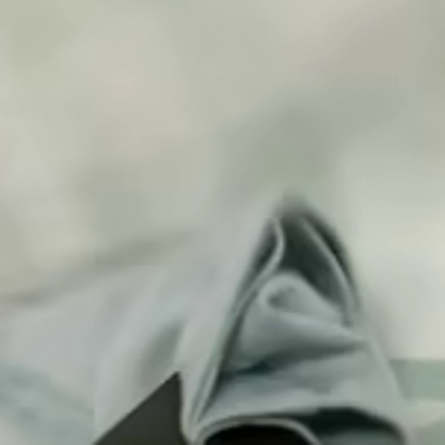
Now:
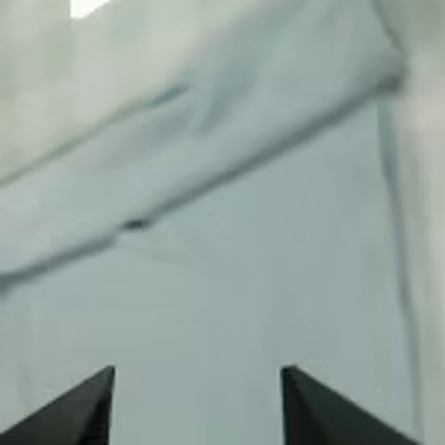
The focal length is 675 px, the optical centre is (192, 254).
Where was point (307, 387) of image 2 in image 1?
on the gripper
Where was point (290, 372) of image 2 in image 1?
on the gripper
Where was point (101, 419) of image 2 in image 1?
on the gripper
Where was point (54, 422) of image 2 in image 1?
on the gripper
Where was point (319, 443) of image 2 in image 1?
on the gripper
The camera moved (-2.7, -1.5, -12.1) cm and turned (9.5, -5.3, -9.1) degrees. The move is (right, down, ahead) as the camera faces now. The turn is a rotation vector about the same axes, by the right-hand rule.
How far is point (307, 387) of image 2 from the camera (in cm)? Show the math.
Same point in image 1: it moves with the camera, so can't triangulate
Depth by eye ≈ 17.7 cm
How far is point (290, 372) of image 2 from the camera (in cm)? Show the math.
Same point in image 1: it moves with the camera, so can't triangulate
Depth by eye ≈ 19.0 cm
